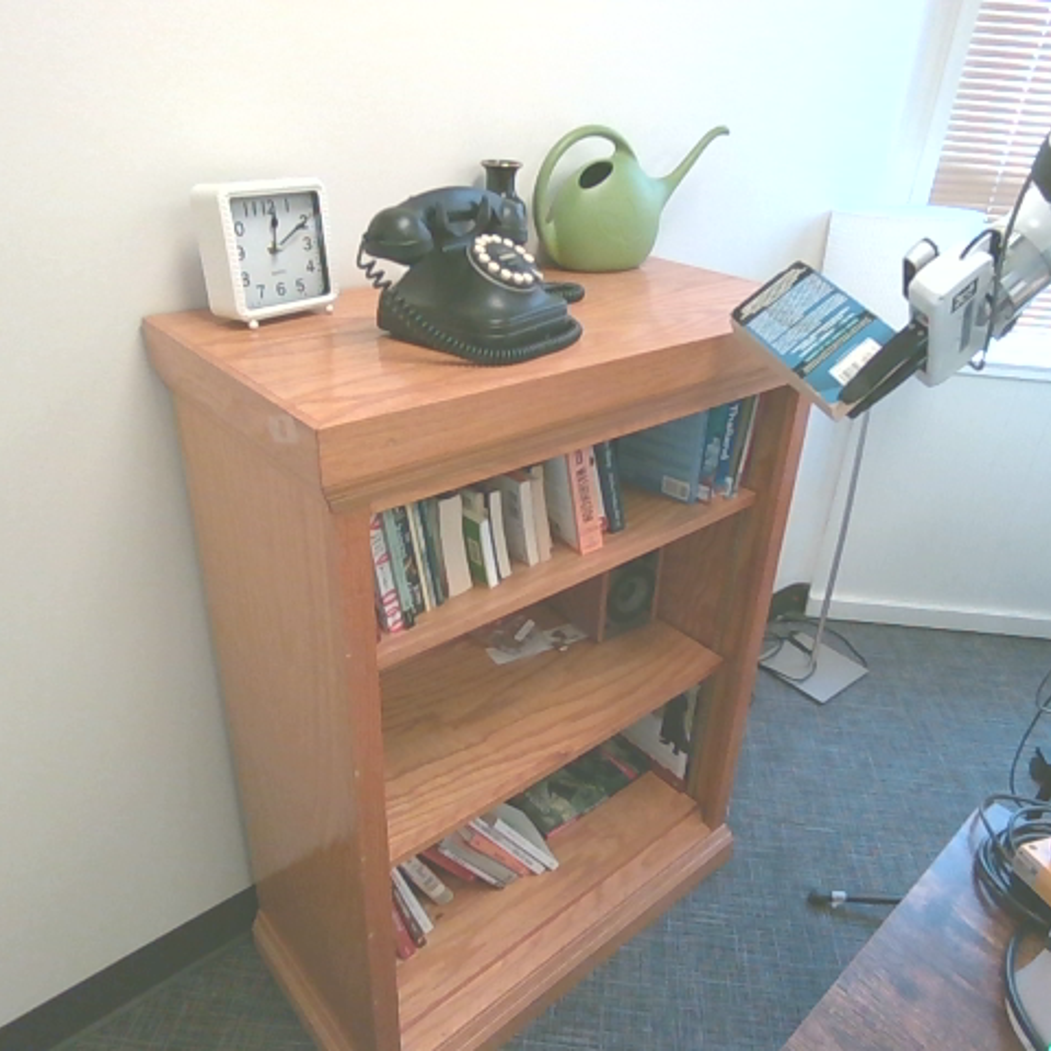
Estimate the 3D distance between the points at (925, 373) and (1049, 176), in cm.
24.4
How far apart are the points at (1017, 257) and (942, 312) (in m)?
0.095
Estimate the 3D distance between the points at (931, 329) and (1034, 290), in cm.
11.3
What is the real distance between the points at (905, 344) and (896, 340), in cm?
1.0
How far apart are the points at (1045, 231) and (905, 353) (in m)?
0.173
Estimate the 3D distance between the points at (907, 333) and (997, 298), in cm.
9.5
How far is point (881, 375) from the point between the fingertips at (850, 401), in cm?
4.2
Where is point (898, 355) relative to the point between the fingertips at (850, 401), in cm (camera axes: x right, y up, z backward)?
3.7, 4.2, 3.3
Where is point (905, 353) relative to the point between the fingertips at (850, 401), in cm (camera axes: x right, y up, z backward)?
4.3, 4.4, 3.5
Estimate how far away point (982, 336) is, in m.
0.943
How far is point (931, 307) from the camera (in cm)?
84.2
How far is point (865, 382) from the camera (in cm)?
90.7
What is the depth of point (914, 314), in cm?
89.3
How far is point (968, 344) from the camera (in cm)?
95.9
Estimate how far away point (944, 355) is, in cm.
93.5
